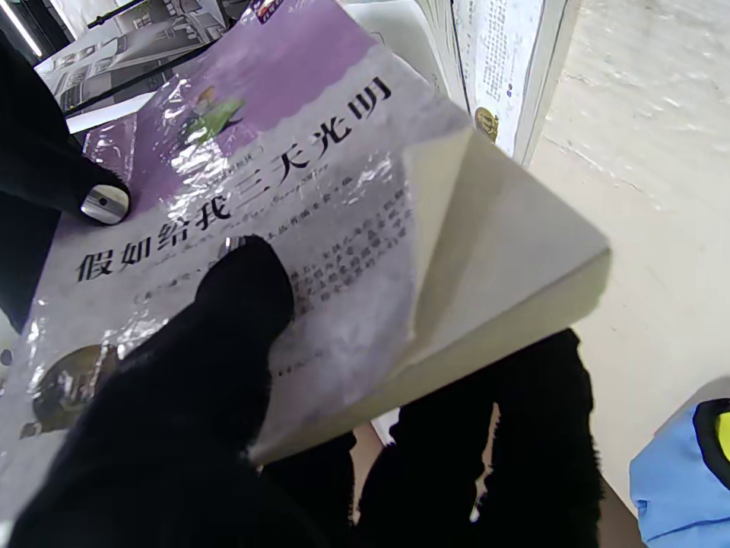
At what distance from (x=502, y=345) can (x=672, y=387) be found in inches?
9.89

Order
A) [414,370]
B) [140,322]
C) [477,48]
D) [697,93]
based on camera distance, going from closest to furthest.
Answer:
[414,370] → [140,322] → [697,93] → [477,48]

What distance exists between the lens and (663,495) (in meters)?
0.253

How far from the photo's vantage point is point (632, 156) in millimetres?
232

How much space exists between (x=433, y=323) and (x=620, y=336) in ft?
0.867

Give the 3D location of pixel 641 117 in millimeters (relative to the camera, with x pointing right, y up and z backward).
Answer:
(130, 74, -217)

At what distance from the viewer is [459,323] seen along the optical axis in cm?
8.6

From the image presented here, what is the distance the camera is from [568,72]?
24.2 centimetres

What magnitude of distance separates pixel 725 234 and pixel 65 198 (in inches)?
11.21

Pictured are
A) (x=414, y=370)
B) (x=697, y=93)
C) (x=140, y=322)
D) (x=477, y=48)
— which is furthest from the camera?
(x=477, y=48)

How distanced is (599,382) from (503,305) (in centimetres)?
30.9

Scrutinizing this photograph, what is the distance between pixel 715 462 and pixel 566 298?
0.191 meters

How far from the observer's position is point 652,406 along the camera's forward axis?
0.988 feet

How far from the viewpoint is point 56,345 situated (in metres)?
0.125

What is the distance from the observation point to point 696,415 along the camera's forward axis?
0.747 feet

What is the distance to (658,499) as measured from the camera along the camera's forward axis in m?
0.258

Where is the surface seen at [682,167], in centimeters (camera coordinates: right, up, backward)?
(14.5, 4.9, -21.2)

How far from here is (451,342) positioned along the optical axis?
3.36 inches

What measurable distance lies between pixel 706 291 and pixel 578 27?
0.478 ft

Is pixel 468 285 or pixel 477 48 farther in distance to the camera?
pixel 477 48

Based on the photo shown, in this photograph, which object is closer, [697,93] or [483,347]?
[483,347]

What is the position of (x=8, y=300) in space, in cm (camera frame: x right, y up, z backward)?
(-16.0, -1.2, -16.7)

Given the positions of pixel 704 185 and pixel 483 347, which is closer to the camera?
pixel 483 347
